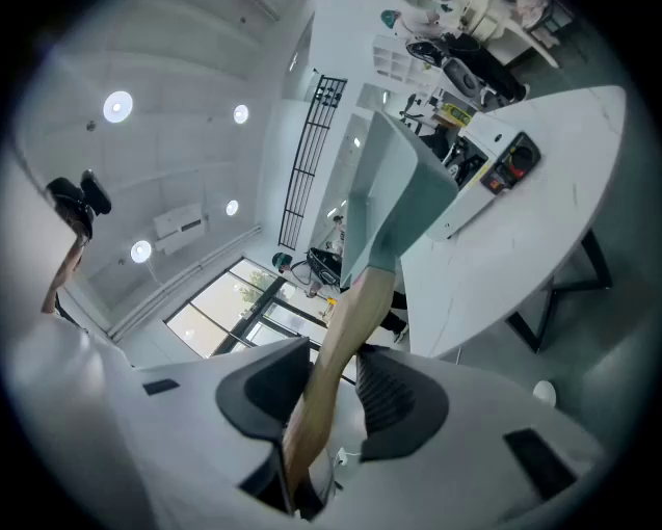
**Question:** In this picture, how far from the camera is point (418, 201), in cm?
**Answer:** Approximately 6.3 centimeters.

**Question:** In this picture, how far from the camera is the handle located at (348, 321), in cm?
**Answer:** Approximately 8.6 centimeters.

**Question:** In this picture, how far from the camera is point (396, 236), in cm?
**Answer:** Approximately 8.0 centimeters.

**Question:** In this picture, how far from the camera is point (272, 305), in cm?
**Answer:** Approximately 475.6 centimeters.

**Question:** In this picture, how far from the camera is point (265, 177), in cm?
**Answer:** Approximately 503.9 centimeters.

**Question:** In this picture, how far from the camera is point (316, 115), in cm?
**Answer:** Approximately 359.9 centimeters.

